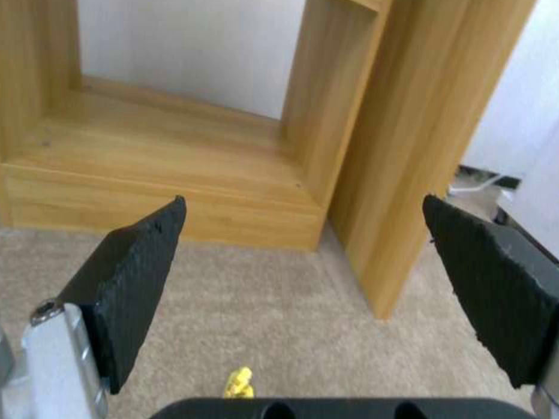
Query: Compute the depth of the surface at 184,146 in camera coordinates. I need it in cm. Reply in plain English.
Result: The surface at 184,146 sits about 64.7 centimeters away.
Query: depth from camera for the surface at 374,304
I need it in cm. Reply in plain English.
Result: The surface at 374,304 sits about 58.0 centimeters away.
Query: Next: the surface at 475,23 or the surface at 170,144, which is closer to the camera? Reply in plain English.
Result: the surface at 475,23
Query: Quick one: depth of the surface at 205,362? I need it in cm. Reply in plain English.
Result: Around 41.9 centimeters.
Query: From the camera, how far is the surface at 283,177? I need it in cm. Reply in plain English.
Result: Close to 67.8 centimeters.
Query: Give the depth of the surface at 143,50 relative to the camera. I need it in cm. Reply in plain English.
Result: It's roughly 85.9 centimeters from the lens.
